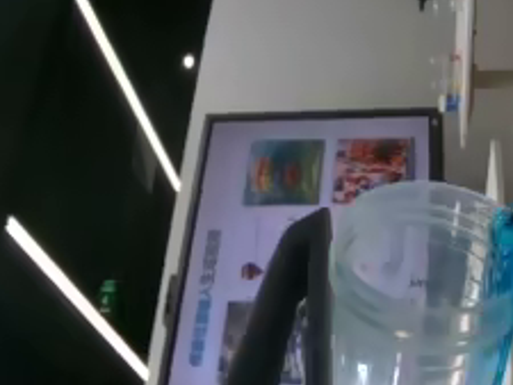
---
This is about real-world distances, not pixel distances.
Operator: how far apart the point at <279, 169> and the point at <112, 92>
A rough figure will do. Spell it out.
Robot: seven feet
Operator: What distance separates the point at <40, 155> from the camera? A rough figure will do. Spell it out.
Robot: sixteen feet
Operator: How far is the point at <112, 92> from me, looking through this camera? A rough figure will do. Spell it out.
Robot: eighteen feet
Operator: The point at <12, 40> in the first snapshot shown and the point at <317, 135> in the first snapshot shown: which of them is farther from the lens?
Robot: the point at <12, 40> in the first snapshot shown
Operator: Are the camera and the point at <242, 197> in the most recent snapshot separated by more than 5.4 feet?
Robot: yep
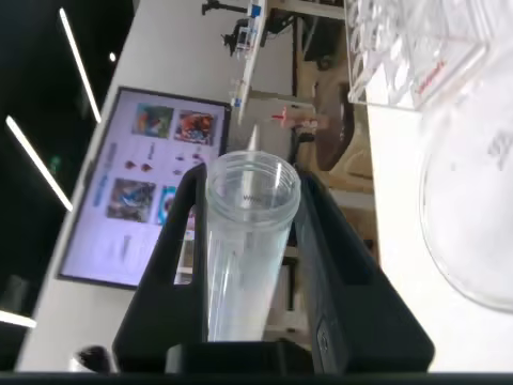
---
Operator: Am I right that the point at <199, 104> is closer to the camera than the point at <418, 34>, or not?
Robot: nope
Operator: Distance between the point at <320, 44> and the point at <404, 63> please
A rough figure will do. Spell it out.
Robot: nine feet
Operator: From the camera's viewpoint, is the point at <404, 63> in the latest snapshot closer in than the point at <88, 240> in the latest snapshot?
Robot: yep
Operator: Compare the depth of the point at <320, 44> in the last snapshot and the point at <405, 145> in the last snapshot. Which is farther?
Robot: the point at <320, 44> in the last snapshot
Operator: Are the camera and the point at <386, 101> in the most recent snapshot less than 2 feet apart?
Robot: yep
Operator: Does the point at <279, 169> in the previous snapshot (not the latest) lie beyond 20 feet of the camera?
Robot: nope
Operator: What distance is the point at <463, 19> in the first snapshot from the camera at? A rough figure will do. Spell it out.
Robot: eight feet
